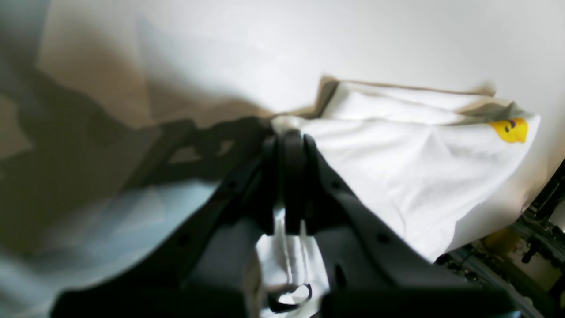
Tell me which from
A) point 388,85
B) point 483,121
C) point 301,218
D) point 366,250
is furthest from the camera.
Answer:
point 483,121

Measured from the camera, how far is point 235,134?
114 millimetres

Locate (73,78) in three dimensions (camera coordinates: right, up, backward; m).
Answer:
(-0.069, 0.027, -0.076)

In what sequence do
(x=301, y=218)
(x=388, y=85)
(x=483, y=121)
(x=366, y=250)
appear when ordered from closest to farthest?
(x=366, y=250), (x=301, y=218), (x=388, y=85), (x=483, y=121)

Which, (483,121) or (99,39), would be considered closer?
(99,39)

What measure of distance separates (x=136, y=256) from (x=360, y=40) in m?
0.157

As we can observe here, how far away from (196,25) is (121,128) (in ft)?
0.155

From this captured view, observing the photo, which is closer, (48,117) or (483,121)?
(48,117)

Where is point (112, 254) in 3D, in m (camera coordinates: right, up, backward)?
(-0.086, -0.045, -0.116)

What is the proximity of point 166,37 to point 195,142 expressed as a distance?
1.67 inches

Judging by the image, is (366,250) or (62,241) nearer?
(366,250)

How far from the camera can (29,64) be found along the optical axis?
69 mm

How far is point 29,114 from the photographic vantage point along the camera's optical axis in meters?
0.076

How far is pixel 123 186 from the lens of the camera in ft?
0.335

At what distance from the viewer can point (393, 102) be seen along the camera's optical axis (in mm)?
147

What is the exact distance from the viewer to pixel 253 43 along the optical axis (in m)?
0.095

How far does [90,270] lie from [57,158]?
63mm

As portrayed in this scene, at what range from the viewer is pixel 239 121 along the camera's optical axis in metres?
0.111

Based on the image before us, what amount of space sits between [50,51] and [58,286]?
10.9cm

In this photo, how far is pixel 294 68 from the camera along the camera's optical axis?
109 millimetres

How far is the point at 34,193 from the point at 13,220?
0.015m

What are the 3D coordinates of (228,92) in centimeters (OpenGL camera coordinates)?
(-2.5, 2.9, -10.1)

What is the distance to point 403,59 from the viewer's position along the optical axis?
0.137 m
